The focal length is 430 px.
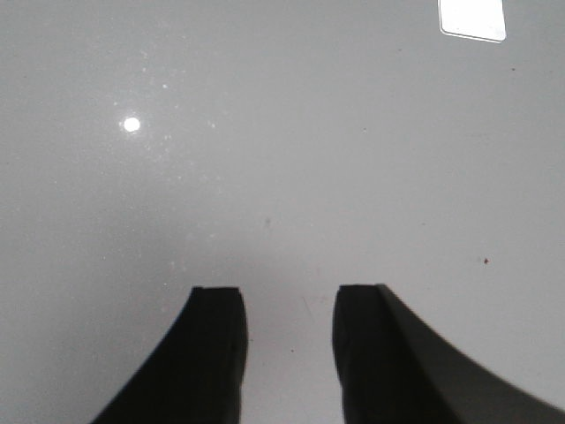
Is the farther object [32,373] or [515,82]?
[515,82]

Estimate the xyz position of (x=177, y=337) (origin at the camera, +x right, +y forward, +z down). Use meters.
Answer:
(-0.021, 0.088, 0.027)

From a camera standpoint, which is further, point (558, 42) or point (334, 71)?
point (558, 42)

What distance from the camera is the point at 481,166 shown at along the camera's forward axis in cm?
32.6

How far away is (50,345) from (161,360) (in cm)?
20.3

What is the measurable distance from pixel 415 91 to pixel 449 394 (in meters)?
0.311

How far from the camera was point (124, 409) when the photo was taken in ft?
0.229

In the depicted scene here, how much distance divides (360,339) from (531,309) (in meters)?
0.252

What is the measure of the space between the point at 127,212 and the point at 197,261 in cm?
5.5

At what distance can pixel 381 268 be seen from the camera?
0.287 metres

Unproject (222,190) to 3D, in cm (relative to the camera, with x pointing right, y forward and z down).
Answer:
(-3.9, 29.4, -0.8)

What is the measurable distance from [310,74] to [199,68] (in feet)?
0.280

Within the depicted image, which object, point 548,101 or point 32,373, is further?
point 548,101

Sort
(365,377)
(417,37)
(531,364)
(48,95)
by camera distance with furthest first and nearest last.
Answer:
(417,37)
(48,95)
(531,364)
(365,377)

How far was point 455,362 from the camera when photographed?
0.077 m

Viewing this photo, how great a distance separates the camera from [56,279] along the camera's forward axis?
0.260 metres

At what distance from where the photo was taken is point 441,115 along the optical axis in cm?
34.0

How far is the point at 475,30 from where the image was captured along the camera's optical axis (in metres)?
0.378

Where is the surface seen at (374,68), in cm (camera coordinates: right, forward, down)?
(7.6, 34.9, -10.7)

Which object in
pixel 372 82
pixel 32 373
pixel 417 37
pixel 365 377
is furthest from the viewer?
pixel 417 37

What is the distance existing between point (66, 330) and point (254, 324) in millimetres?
107

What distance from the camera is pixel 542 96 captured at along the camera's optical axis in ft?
1.178

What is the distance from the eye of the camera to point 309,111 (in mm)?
326
